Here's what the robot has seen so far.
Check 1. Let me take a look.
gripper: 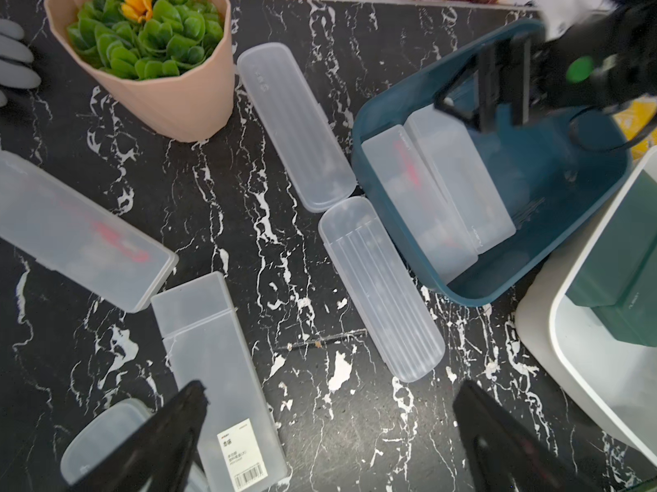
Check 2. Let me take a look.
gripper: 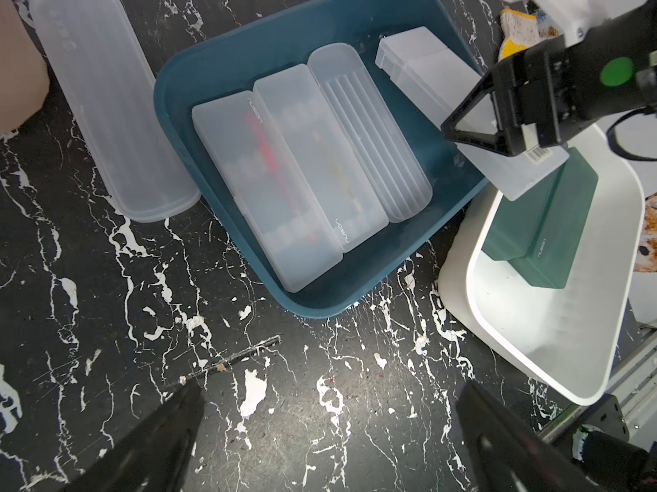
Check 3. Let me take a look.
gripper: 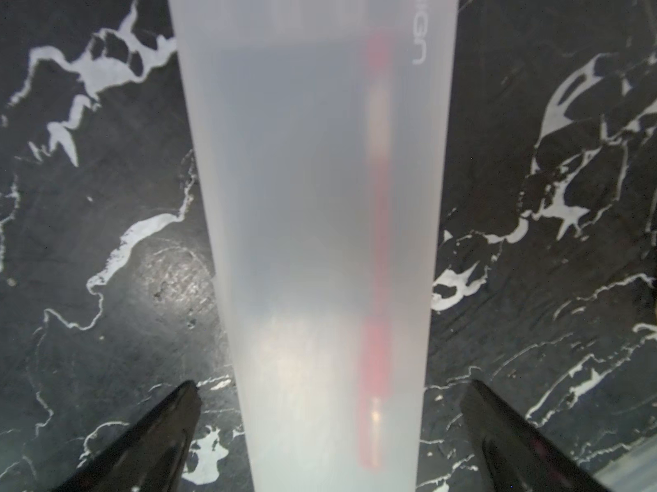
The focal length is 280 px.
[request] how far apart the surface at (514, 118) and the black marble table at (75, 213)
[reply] 158 millimetres
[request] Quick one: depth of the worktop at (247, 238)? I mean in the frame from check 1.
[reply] 331 millimetres
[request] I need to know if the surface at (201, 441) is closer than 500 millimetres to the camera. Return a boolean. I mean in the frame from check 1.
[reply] True
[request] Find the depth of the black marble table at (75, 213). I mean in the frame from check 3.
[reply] 100 millimetres
